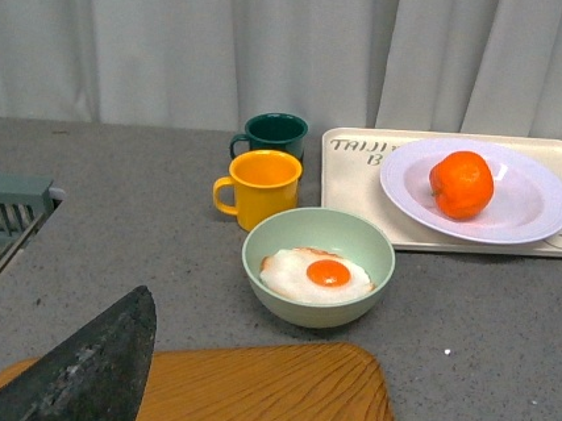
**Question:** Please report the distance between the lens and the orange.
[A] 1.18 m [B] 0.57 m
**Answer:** B

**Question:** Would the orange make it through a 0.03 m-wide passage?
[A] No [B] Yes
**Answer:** A

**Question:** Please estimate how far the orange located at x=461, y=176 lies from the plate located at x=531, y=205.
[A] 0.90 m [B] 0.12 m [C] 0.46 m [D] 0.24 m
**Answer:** B

